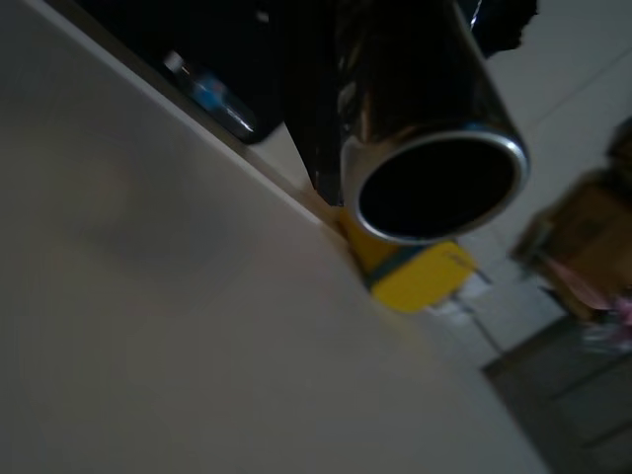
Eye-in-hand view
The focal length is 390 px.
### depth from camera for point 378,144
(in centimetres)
About 8.1 cm.

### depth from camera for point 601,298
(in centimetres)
About 113.3 cm.

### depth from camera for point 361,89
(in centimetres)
About 8.7 cm.

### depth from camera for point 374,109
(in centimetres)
About 8.3 cm.

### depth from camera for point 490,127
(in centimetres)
About 7.6 cm.

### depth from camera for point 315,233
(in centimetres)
About 80.6 cm.

